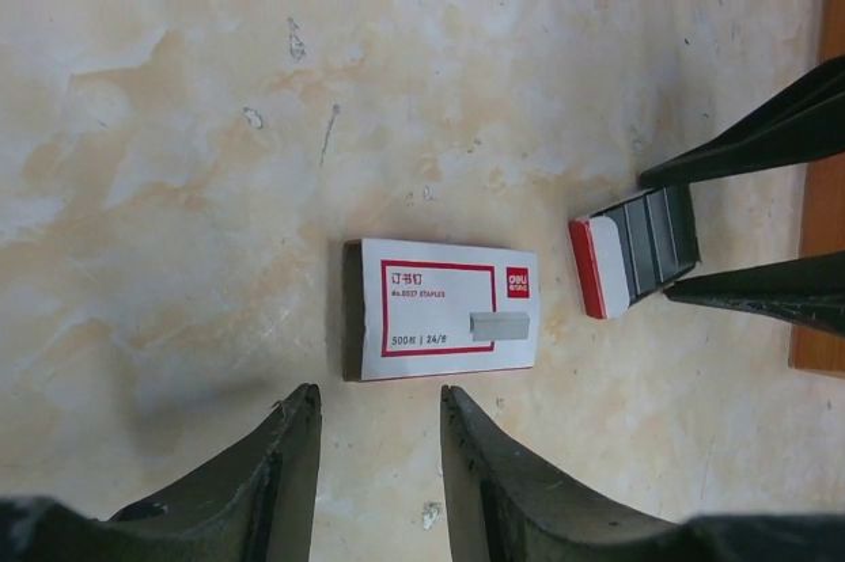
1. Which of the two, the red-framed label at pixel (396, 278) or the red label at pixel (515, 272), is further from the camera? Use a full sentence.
In terms of distance to the camera, between the red-framed label at pixel (396, 278) and the red label at pixel (515, 272) the larger belongs to the red label.
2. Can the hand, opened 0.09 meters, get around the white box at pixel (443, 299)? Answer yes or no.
yes
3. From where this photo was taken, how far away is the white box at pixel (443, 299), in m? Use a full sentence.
In this image, the depth of the white box at pixel (443, 299) is roughly 0.171 meters.
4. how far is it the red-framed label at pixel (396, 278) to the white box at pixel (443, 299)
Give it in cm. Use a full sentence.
Going straight from the red-framed label at pixel (396, 278) to the white box at pixel (443, 299) covers 1.8 centimeters.
